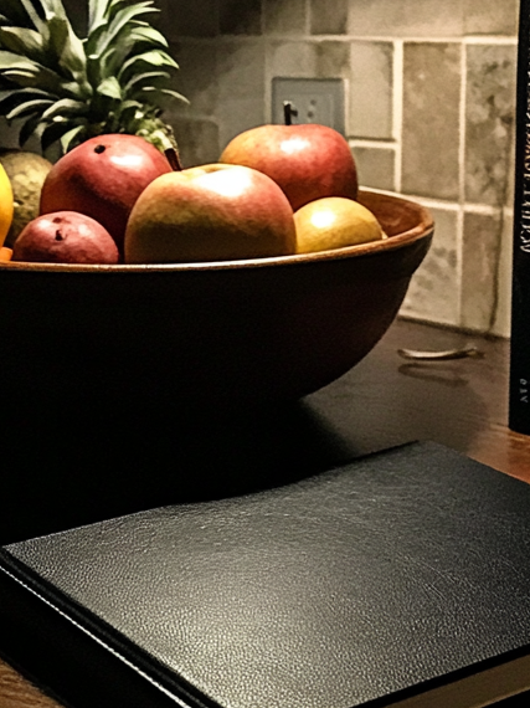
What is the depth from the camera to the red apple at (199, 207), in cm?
82.2
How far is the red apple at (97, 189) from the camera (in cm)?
90.7
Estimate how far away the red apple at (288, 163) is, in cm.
98.2
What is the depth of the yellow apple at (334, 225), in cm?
90.7
